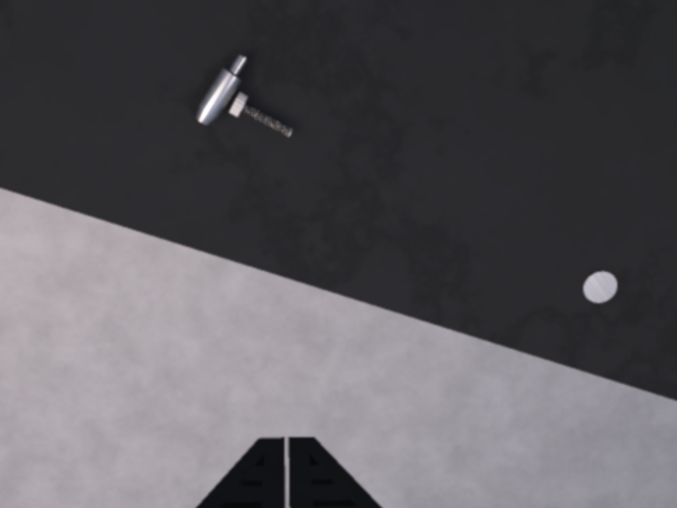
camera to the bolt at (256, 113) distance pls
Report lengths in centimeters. It's about 36.2 cm away.
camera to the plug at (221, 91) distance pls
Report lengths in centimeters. It's about 35.3 cm away.
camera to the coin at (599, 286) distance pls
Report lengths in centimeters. It's about 41.5 cm away.
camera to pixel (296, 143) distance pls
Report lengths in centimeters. It's about 37.6 cm away.
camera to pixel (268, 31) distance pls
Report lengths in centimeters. It's about 35.6 cm away.
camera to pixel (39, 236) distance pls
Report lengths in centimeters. It's about 107.4 cm away.
